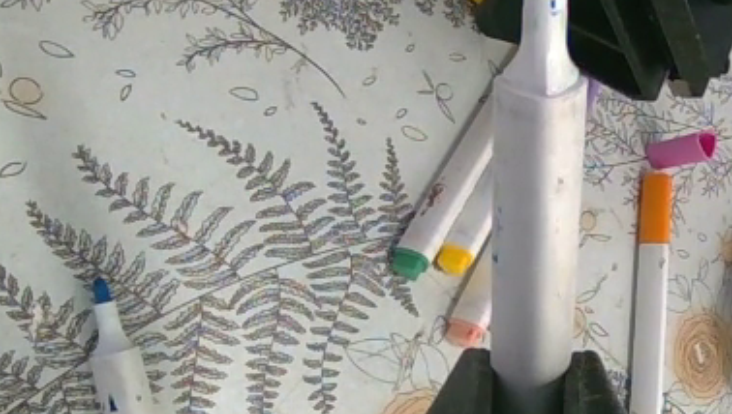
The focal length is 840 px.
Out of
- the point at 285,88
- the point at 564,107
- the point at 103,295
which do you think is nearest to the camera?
the point at 564,107

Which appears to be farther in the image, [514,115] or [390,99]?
[390,99]

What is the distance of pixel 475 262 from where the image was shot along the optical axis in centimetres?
30.0

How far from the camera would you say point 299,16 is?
0.284 m

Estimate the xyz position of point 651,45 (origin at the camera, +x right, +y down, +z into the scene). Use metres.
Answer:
(0.086, -0.050, 0.244)

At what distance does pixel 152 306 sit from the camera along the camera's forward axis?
0.252 meters

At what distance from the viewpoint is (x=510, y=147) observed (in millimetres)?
110

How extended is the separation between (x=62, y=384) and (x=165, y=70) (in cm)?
9.3

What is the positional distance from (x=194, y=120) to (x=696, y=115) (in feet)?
0.738

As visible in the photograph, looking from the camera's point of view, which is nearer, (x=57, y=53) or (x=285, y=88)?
(x=57, y=53)

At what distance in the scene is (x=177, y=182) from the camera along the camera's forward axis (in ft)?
0.852

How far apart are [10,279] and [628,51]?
18.2 centimetres

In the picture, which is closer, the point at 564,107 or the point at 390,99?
the point at 564,107

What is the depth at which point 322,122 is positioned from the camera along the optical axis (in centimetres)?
28.2

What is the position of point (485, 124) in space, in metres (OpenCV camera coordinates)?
(0.044, -0.030, 0.304)

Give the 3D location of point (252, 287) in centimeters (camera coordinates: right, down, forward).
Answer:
(-3.3, 2.5, 26.5)

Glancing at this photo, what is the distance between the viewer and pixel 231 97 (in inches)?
10.63

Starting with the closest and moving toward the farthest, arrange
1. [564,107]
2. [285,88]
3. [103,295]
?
[564,107]
[103,295]
[285,88]

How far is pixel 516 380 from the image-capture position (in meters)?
0.119

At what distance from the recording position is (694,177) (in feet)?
1.182

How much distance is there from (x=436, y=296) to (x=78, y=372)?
0.373ft

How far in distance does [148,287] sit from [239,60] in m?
0.074
